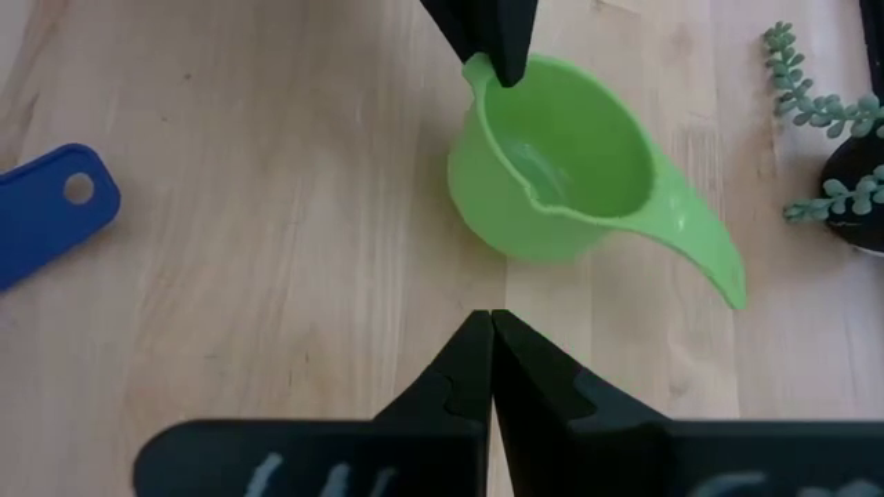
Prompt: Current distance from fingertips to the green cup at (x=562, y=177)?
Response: about 10.6 centimeters

